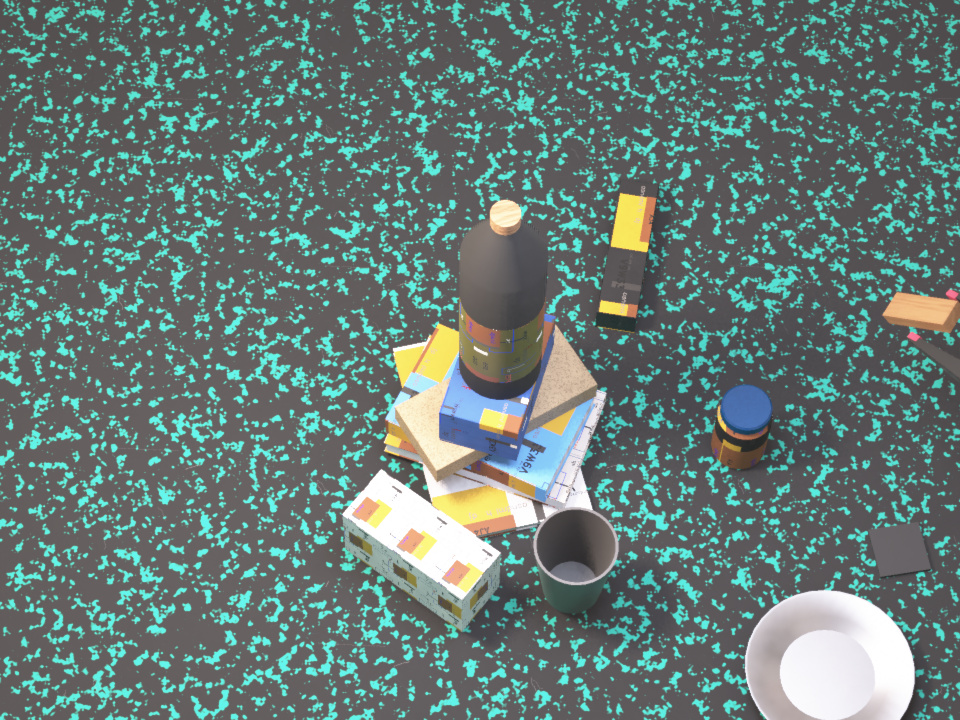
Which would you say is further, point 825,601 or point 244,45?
point 244,45

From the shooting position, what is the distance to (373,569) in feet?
9.281

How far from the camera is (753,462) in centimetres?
287.7

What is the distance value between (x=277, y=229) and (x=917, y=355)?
0.755 metres

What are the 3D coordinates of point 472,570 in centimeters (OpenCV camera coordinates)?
(-0.8, 22.2, 272.9)

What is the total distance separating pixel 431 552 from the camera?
2.738m

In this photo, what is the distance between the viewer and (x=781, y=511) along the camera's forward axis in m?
2.866

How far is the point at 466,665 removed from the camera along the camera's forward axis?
2778 mm

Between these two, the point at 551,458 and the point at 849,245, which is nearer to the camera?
the point at 551,458

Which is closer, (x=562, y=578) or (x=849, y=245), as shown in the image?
(x=562, y=578)

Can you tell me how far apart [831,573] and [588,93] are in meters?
0.675

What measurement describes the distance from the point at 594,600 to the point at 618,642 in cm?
5.2

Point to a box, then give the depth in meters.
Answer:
[627, 256], 2.974 meters

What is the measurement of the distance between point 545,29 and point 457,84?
0.441 ft

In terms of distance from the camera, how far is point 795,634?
2.792 meters

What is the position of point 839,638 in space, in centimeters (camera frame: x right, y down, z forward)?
(38.8, 30.1, 279.3)

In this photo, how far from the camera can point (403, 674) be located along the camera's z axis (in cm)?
277.3

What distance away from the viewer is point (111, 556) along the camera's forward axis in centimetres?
283.3

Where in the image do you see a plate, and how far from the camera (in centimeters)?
(829, 660), 278.1 centimeters
